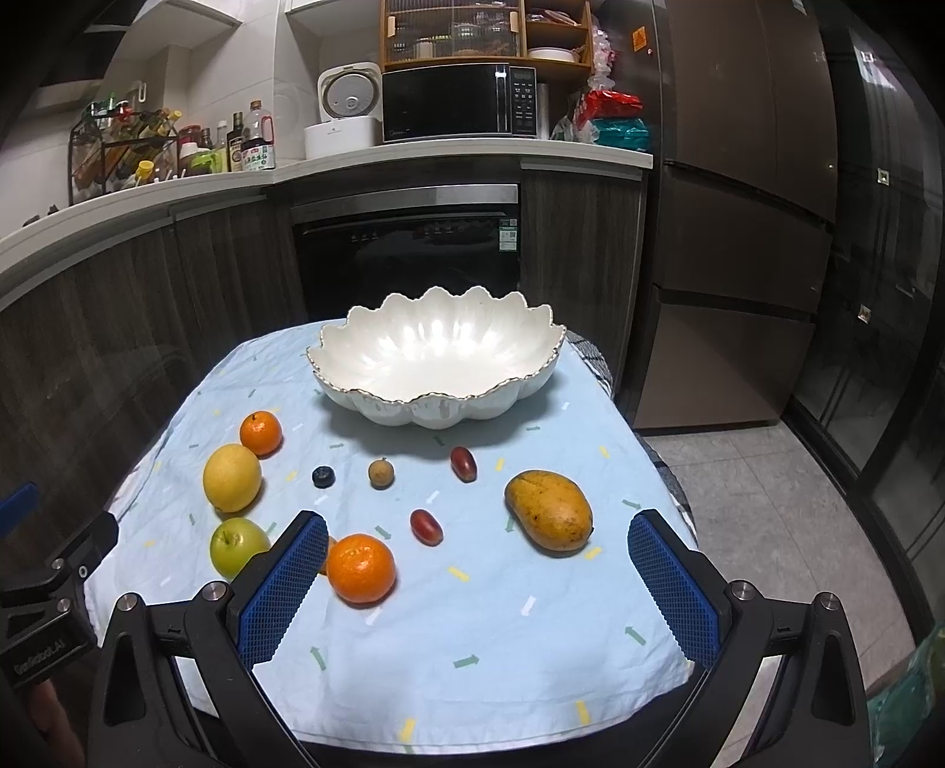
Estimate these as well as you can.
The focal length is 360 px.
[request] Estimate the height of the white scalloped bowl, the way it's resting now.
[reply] As it sits, the white scalloped bowl is 6.4 cm tall.
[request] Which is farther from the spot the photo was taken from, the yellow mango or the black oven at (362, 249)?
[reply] Ranking the yellow mango and the black oven at (362, 249) by depth, the farther comes out as the black oven.
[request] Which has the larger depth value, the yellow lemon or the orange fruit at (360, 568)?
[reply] Out of the yellow lemon and the orange fruit at (360, 568), the one further from the camera is the yellow lemon.
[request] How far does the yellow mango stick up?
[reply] The yellow mango stands 3.3 cm high.
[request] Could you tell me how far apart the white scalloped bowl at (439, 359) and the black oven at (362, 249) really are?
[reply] Measured in 3D, the distance from the white scalloped bowl at (439, 359) to the black oven at (362, 249) is 55.6 cm.
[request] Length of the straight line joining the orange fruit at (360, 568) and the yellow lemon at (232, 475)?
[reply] The Euclidean distance from the orange fruit at (360, 568) to the yellow lemon at (232, 475) measures 14.5 cm.
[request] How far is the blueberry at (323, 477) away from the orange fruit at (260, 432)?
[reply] The orange fruit at (260, 432) lies at a distance from the blueberry at (323, 477) of about 9.1 cm.
